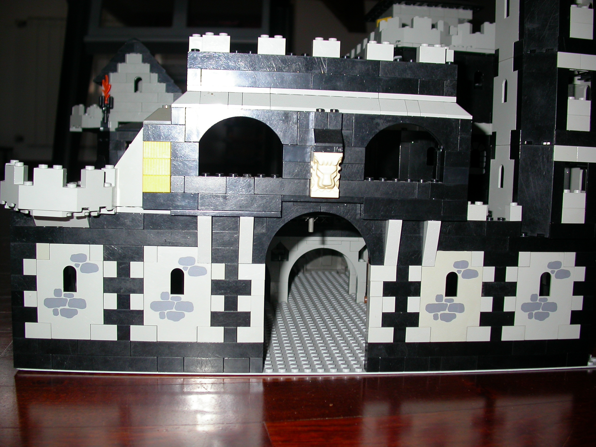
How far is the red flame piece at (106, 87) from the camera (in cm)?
63.2
